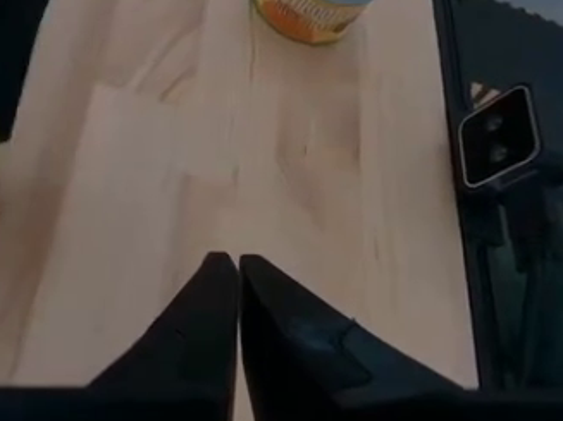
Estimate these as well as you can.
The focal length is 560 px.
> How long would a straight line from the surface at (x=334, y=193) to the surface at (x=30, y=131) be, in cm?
14.9
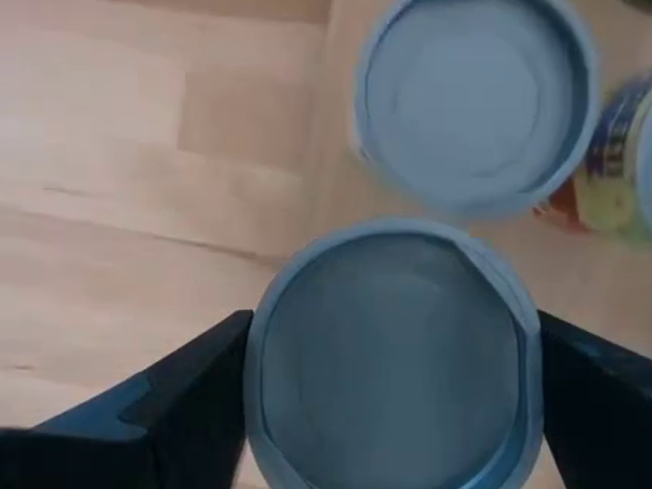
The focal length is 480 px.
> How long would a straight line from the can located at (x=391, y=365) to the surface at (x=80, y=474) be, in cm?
6.3
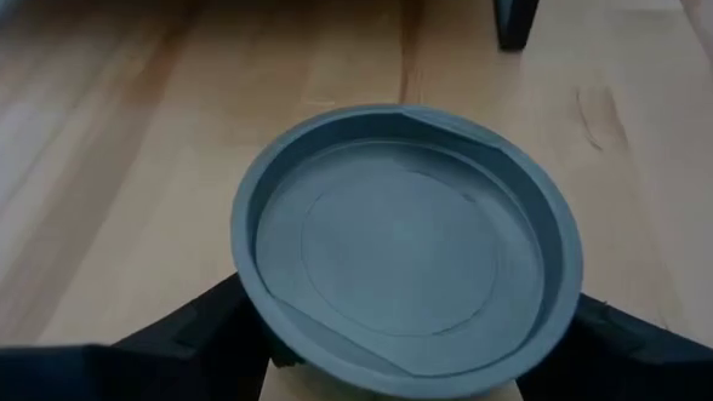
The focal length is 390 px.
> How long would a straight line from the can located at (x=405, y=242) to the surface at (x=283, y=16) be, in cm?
19.1
